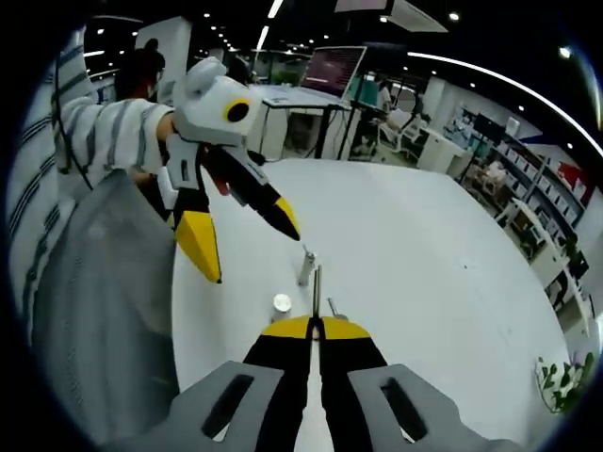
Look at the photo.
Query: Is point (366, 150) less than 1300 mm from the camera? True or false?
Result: False
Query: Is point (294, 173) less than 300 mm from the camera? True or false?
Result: False
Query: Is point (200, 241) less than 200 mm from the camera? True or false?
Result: True
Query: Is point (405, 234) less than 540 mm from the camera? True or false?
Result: True
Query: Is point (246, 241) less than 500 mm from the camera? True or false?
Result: True
